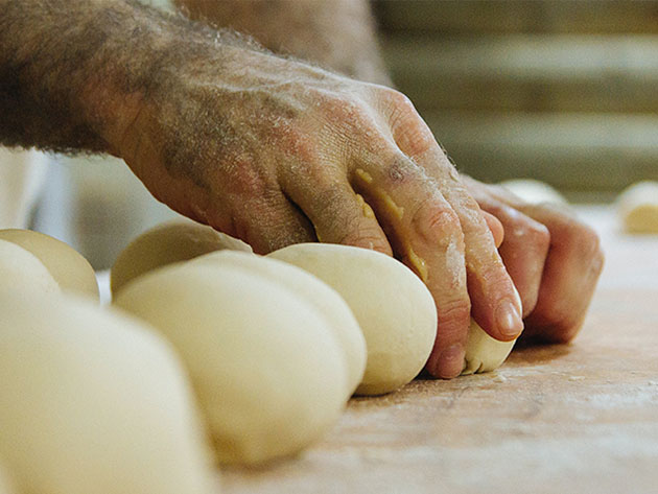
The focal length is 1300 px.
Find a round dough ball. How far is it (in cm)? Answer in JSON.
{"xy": [247, 355], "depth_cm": 41.8}
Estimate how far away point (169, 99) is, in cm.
62.1
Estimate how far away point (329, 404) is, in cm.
43.1
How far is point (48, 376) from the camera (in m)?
0.380
